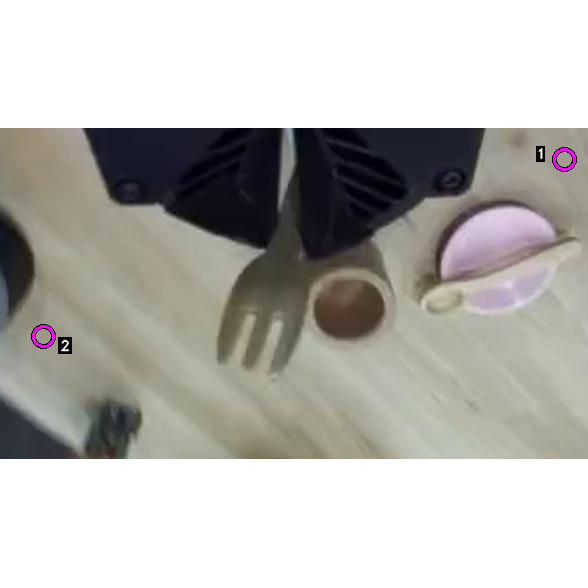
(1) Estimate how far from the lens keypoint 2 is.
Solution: 47 cm
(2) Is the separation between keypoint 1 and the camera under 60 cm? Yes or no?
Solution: yes
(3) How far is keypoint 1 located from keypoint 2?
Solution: 38 cm
